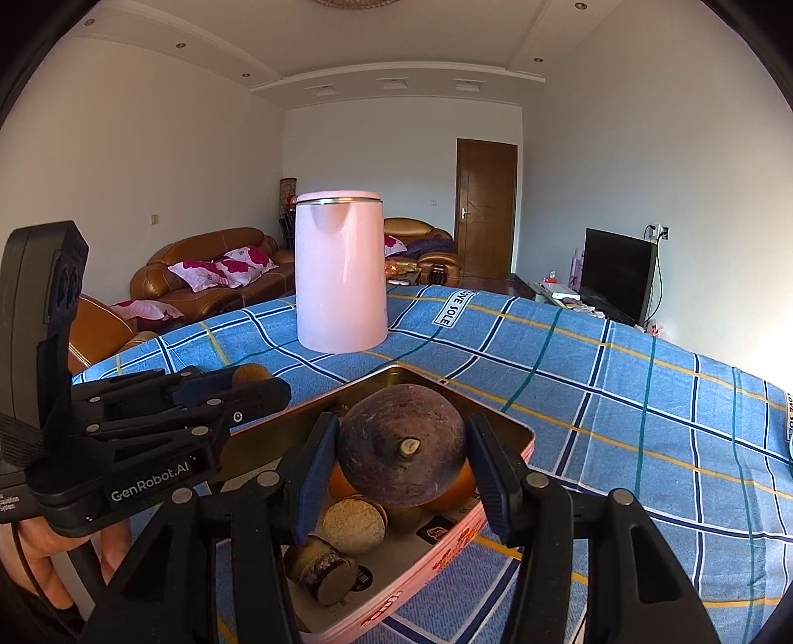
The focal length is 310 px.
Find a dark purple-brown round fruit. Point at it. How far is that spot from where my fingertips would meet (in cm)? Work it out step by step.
Where the fingertips would meet: pixel (402, 425), depth ≈ 12.9 cm
Dark purple-brown round fruit: pixel (400, 444), depth ≈ 9.0 cm
Forward = object depth − fingertip depth = 9.0 − 12.9 = -3.9 cm
Right of the fingertips ≈ -0.1 cm
Down from the fingertips ≈ -0.5 cm
Total distance = √(forward² + right² + down²) = √((-3.9)² + (-0.1)² + (-0.5)²) = 3.9 cm
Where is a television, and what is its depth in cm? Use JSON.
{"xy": [618, 271], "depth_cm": 138.8}
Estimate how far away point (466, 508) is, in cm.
18.1
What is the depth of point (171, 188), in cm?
200.8
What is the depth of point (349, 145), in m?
3.614
